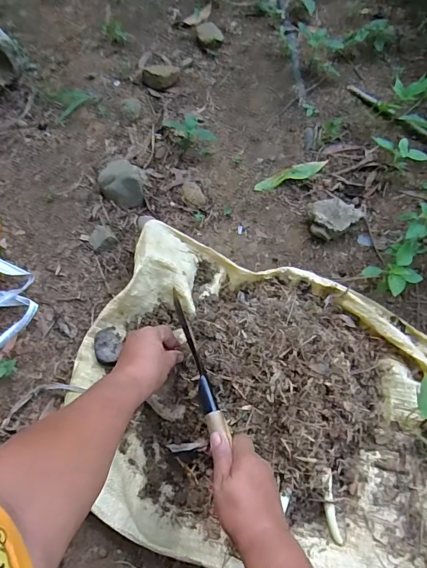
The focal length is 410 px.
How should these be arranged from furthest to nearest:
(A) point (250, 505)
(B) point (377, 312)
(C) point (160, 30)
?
1. (C) point (160, 30)
2. (B) point (377, 312)
3. (A) point (250, 505)

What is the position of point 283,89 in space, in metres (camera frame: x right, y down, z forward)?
(0.160, -0.445, 0.940)

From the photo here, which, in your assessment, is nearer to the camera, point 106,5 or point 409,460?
point 409,460

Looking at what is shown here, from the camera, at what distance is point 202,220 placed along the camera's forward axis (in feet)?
2.559

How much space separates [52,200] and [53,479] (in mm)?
626

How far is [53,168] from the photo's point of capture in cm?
84.4

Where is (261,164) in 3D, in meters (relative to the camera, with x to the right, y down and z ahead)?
(0.100, -0.248, 0.850)

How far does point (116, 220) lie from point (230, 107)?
1.292 ft

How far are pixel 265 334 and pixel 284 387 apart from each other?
80 mm

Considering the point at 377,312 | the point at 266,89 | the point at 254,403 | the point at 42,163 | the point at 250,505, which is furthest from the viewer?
the point at 266,89

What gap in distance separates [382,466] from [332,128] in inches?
25.30

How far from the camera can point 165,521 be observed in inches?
21.45

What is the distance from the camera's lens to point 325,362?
1.743ft

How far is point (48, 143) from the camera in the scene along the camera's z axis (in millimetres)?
878

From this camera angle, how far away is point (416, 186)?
78.9 cm

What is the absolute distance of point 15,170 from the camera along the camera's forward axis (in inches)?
32.68

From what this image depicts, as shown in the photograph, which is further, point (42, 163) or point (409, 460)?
point (42, 163)

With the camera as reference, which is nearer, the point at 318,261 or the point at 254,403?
the point at 254,403

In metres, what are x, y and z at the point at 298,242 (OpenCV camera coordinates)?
(0.154, -0.076, 0.746)

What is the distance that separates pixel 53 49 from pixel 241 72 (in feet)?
1.570

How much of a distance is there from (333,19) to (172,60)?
0.425 meters

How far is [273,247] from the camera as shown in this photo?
74.4cm

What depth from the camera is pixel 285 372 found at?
1.721 feet
